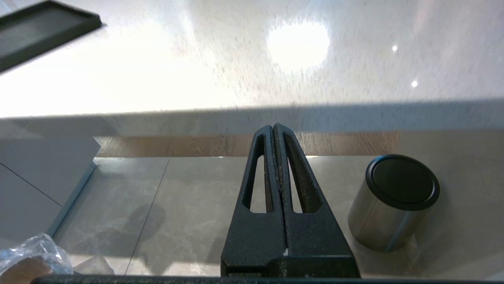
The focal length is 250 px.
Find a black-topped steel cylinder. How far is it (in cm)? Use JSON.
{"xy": [398, 194], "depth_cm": 73.6}
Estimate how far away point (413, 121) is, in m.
0.26
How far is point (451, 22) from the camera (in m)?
0.33
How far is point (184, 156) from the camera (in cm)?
131.3
